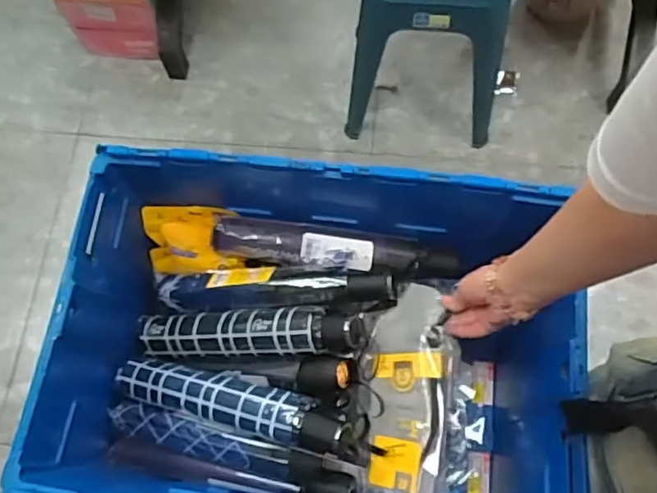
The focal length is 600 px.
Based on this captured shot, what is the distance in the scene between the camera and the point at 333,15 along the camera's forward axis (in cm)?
161.9

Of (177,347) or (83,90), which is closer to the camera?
(177,347)

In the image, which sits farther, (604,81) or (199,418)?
(604,81)

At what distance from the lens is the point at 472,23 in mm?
1189

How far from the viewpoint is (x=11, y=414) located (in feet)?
4.394

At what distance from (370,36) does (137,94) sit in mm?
662

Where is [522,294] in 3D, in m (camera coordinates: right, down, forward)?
(0.189, 0.047, 0.581)

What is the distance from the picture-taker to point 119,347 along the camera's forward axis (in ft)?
2.645

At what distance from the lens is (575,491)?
0.609m

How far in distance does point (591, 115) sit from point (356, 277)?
1122 millimetres

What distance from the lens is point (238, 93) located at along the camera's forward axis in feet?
5.208

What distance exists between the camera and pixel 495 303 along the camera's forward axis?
0.609 m

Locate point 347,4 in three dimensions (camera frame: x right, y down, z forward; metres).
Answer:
(0.051, -0.658, 1.620)

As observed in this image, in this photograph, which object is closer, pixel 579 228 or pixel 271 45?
pixel 579 228

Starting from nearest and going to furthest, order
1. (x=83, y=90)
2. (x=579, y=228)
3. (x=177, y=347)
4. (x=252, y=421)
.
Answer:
(x=579, y=228), (x=252, y=421), (x=177, y=347), (x=83, y=90)

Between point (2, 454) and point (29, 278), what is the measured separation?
400 millimetres

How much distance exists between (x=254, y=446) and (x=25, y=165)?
1161 millimetres

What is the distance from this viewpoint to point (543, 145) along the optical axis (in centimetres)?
154.1

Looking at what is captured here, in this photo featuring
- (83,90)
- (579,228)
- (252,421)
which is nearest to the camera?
(579,228)

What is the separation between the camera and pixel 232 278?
31.12 inches

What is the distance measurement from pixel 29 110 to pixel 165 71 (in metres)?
0.364

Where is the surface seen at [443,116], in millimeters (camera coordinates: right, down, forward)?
(302, -341, 1568)

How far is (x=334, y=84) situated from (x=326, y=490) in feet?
3.778
